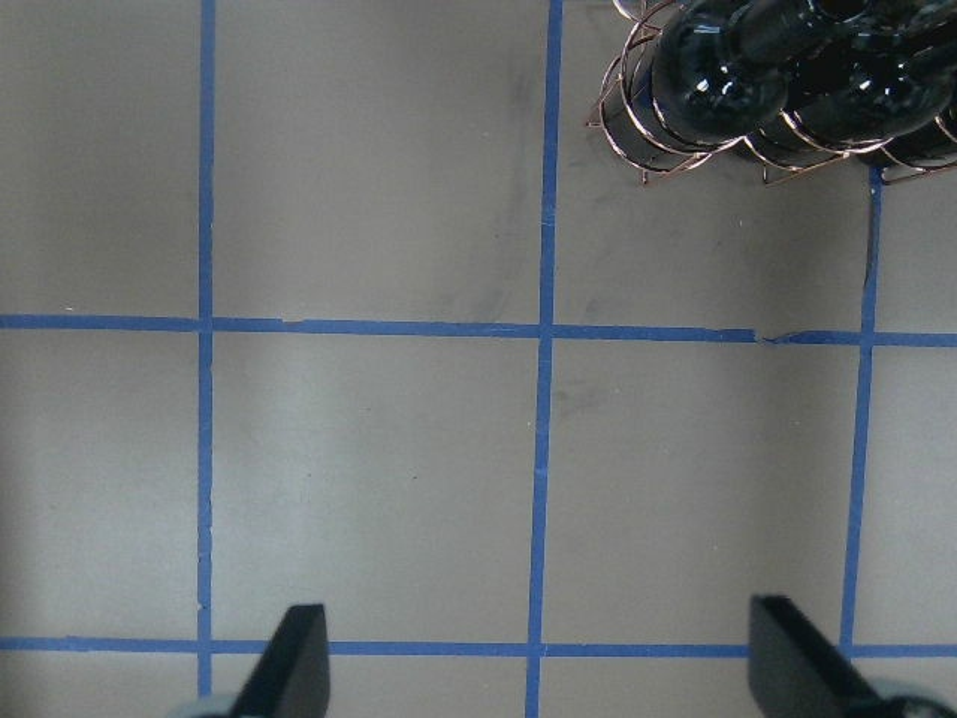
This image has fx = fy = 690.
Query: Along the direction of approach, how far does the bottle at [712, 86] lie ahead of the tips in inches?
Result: Around 7.3 in
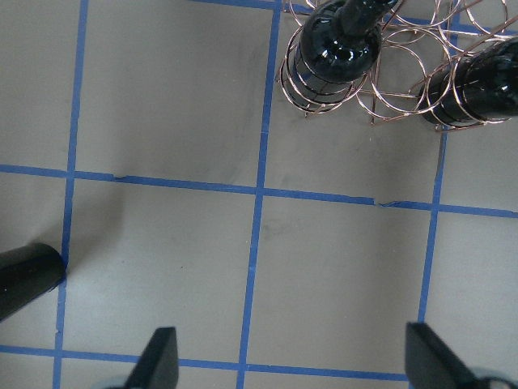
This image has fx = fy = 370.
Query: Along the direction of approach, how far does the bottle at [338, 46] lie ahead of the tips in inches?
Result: Around 6.8 in
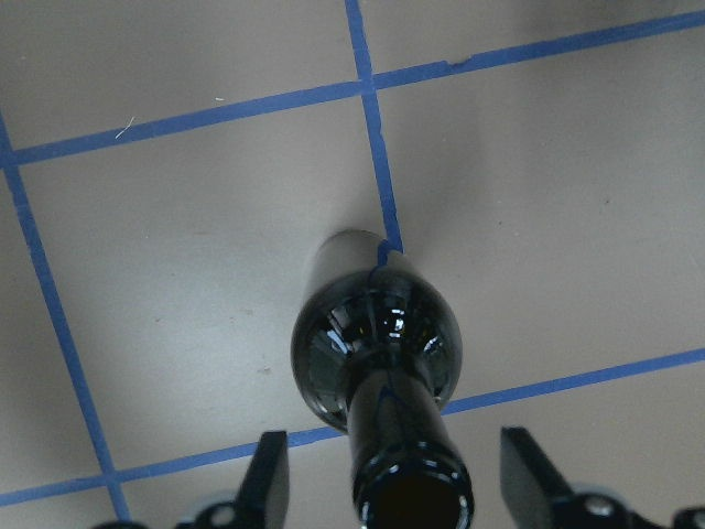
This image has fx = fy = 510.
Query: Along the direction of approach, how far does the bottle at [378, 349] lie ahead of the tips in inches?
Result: Around 1.0 in
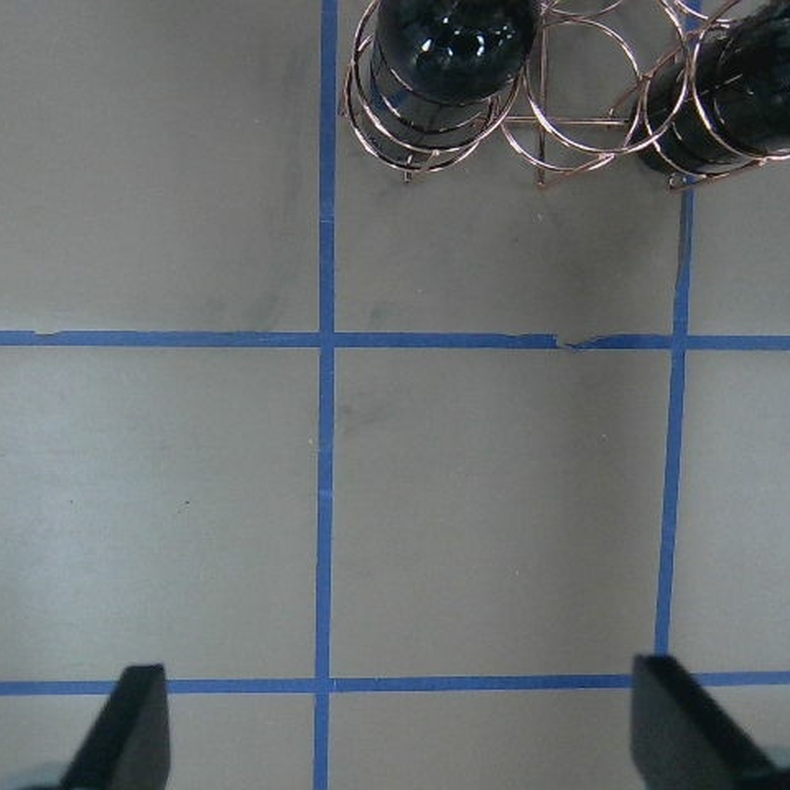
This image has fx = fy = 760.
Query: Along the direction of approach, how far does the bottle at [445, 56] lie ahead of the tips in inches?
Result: Around 7.3 in
